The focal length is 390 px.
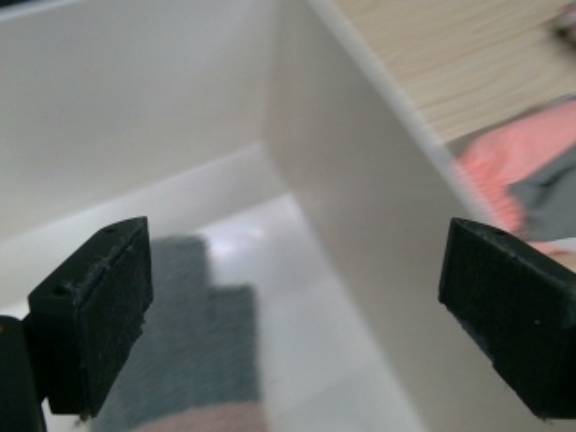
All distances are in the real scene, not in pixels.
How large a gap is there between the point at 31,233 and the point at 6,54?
135 mm

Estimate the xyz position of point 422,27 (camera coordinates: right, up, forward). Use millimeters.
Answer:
(126, 178, 377)

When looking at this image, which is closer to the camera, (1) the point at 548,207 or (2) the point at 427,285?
(2) the point at 427,285

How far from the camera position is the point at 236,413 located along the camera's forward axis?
0.228m

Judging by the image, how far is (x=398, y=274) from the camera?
0.694 feet

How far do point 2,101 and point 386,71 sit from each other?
291 mm

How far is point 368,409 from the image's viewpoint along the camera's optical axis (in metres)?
0.239

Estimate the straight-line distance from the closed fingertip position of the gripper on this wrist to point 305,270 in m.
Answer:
0.156

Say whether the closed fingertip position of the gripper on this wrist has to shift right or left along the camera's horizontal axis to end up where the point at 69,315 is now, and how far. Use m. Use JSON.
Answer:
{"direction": "left", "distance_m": 0.037}

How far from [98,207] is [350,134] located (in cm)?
17.9

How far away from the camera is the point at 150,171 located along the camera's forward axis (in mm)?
265

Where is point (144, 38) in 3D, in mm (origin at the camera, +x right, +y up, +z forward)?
(-69, 85, 183)

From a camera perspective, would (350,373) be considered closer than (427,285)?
No

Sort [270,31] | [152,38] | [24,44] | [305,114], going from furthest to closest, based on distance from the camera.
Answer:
[305,114] → [270,31] → [152,38] → [24,44]

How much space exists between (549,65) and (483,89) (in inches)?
3.18

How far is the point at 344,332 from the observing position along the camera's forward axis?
0.254m

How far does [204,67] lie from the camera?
21.4 centimetres

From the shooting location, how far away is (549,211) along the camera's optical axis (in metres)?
0.265

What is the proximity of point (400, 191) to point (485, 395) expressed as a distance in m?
0.103

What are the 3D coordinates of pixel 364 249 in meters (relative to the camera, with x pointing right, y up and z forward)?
(0.044, -0.020, 0.232)

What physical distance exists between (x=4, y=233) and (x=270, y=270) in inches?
6.95

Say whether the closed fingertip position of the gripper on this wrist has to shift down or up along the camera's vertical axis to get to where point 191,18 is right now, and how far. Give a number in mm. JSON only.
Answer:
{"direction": "up", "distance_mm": 103}

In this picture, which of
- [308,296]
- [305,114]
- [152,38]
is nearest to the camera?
[152,38]

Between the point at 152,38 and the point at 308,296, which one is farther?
the point at 308,296

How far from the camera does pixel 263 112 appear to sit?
0.878 ft

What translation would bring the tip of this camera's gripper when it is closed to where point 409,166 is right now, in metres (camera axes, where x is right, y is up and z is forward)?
(0.051, 0.030, 0.063)

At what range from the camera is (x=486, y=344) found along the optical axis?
0.086m
